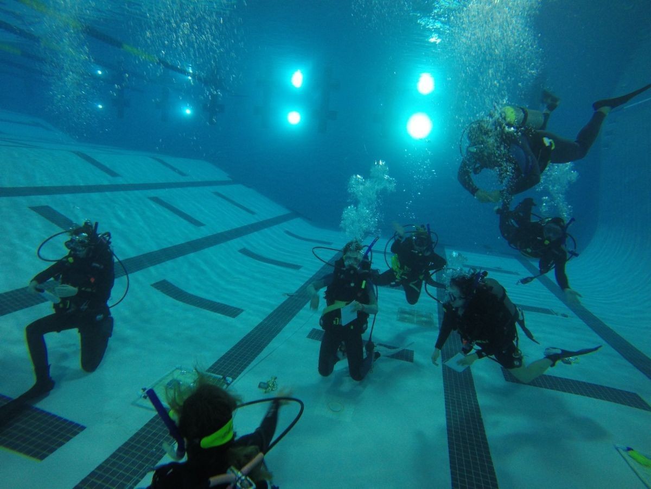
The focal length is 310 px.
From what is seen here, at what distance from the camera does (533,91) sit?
1694cm

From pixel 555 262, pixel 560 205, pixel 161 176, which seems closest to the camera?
pixel 555 262

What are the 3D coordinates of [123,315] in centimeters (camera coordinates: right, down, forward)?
(-356, 126, 553)

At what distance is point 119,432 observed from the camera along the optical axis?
3.25m

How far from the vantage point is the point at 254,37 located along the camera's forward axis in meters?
20.1

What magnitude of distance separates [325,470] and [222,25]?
23538 millimetres

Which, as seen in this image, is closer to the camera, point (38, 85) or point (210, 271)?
point (210, 271)

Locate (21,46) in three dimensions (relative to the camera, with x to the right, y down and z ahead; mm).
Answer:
(-24753, -16097, 25453)

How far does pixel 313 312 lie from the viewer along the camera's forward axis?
650 centimetres

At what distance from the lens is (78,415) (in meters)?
3.39

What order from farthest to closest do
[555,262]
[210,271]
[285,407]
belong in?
[210,271] > [555,262] > [285,407]

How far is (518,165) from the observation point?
14.8 feet

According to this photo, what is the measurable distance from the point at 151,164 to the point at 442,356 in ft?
47.4

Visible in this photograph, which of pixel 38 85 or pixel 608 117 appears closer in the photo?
pixel 608 117

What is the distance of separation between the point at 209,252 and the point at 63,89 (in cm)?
3321

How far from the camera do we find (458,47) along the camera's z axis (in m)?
17.1

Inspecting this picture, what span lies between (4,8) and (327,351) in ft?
88.4

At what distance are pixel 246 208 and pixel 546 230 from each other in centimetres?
1177

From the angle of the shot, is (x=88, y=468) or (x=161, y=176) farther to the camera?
(x=161, y=176)

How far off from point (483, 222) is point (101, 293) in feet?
60.2

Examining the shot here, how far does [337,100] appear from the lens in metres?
18.9

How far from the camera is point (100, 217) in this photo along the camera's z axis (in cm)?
816

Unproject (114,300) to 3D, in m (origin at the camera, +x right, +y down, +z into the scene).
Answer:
(-3.94, 1.04, 5.84)
